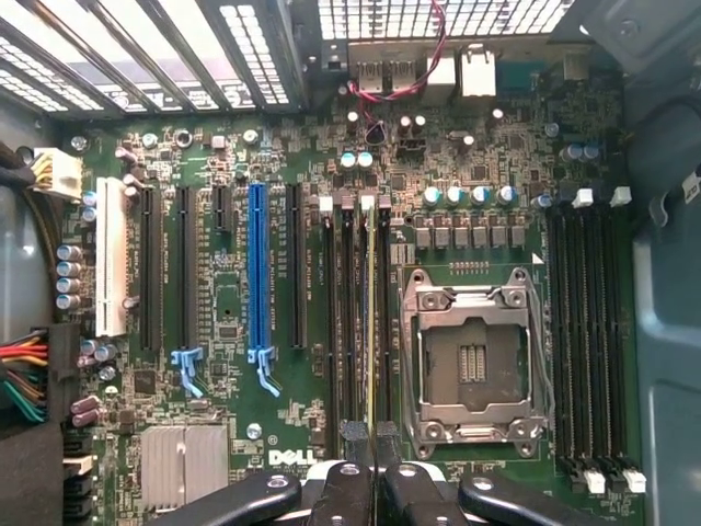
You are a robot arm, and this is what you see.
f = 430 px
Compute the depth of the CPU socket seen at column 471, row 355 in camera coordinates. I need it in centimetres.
Estimated at 23.5 centimetres.
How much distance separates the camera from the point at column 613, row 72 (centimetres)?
Looks like 24.1 centimetres.
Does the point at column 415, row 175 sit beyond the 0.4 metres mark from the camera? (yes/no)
no
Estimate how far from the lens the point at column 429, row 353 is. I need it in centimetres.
Approximately 23.5 centimetres.
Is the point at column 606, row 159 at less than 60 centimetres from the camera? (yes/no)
yes
